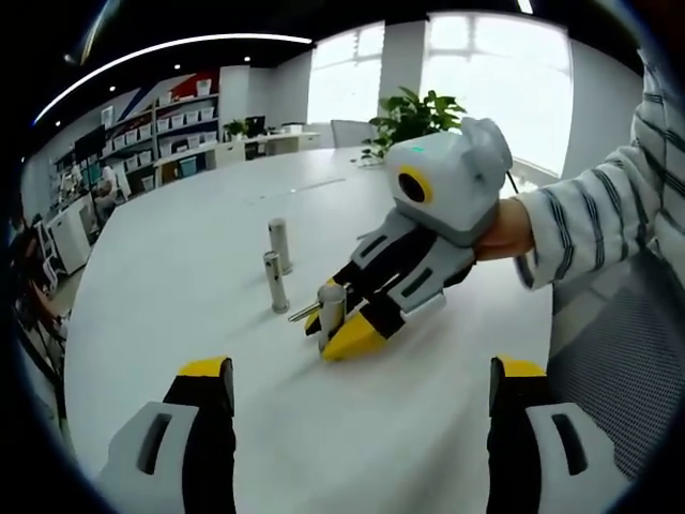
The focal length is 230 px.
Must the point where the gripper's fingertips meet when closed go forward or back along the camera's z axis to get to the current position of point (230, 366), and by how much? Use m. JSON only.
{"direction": "back", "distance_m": 0.019}

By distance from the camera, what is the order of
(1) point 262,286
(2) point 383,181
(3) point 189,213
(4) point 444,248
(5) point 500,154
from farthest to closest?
(2) point 383,181 → (3) point 189,213 → (1) point 262,286 → (4) point 444,248 → (5) point 500,154

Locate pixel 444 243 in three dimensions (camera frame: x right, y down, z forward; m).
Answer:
(0.064, -0.013, 0.156)

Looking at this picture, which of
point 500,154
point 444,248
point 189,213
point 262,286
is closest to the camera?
point 500,154

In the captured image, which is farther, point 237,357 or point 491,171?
point 237,357

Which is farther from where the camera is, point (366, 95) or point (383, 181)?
point (366, 95)

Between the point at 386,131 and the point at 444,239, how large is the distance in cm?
85.2

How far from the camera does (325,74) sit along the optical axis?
2.961 m

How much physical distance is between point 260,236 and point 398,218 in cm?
23.7

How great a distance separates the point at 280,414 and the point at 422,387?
11.2 cm

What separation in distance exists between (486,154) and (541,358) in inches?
8.59

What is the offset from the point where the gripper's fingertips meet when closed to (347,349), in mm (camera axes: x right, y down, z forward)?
(-11, 5, 39)

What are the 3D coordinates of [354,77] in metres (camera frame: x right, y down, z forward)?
(-0.041, -2.857, 2.649)

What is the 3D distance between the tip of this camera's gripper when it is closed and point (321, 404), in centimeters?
6.2

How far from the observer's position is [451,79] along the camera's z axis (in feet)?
5.876

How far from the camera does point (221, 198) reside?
1.558 ft

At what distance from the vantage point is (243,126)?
8.130ft

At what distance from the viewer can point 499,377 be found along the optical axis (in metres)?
0.077

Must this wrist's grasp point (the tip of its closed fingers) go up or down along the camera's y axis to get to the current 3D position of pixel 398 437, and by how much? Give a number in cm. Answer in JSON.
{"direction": "down", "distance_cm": 6.6}

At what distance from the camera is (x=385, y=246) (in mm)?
179

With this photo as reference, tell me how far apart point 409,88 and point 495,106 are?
1.079 m

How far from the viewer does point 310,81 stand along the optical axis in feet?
10.616

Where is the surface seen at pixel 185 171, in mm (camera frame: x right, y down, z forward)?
(-3524, -1843, 3364)

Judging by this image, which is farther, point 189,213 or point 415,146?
point 189,213

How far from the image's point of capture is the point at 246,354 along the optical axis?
0.168 m

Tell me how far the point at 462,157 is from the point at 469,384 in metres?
0.176

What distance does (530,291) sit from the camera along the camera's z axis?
10.23 inches
